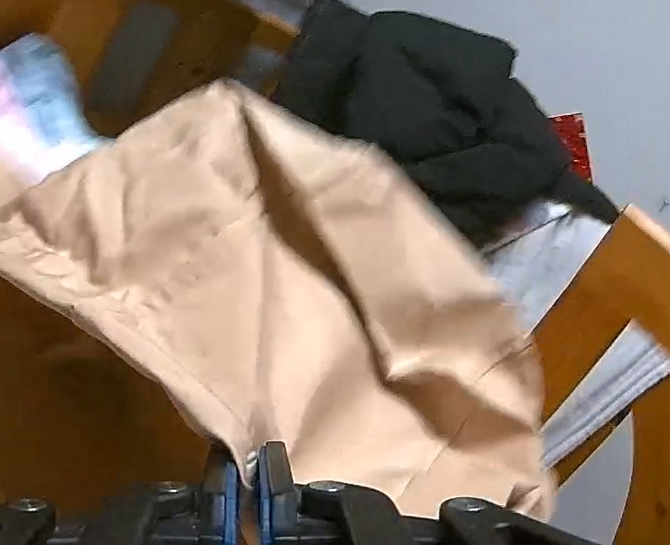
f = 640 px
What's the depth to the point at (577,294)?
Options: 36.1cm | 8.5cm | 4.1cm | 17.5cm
36.1cm
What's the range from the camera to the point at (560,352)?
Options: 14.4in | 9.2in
14.4in
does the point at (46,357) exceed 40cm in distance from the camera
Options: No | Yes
No
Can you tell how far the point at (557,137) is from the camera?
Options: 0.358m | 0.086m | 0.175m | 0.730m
0.730m
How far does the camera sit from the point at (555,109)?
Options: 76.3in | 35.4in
76.3in
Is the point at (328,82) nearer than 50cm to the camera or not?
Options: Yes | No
No
